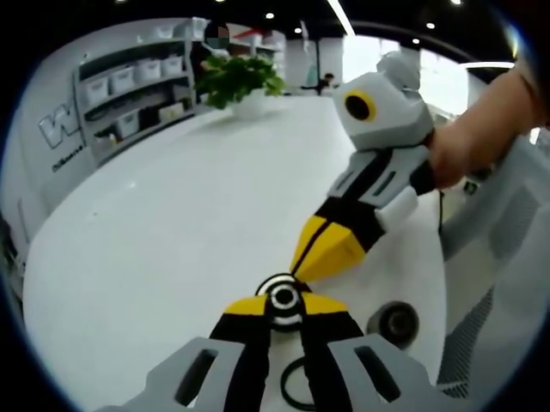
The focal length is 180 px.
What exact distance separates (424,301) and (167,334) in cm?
23.3

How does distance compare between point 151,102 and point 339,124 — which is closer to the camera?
point 339,124

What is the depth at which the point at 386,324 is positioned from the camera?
9.5 cm

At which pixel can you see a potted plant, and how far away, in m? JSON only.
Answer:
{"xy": [236, 76], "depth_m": 0.514}

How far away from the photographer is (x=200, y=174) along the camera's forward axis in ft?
1.049

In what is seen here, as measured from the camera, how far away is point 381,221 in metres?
0.100

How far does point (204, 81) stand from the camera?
517 millimetres

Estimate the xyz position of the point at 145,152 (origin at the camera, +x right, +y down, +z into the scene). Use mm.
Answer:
(-520, -227, 535)

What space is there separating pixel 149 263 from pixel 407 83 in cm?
30.5

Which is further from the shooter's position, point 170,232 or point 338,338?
point 170,232

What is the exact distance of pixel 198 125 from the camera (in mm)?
724

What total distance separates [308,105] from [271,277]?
106.0 cm

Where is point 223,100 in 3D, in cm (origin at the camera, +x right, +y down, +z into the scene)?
(-22.4, -43.3, 59.8)

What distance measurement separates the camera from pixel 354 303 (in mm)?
130

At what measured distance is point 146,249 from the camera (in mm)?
184

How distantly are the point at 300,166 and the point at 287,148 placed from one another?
90 mm

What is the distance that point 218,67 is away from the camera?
527mm

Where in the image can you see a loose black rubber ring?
(292, 389)

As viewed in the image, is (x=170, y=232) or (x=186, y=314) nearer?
(x=186, y=314)

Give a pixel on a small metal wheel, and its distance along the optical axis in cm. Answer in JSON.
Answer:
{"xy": [284, 299], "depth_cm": 12.1}
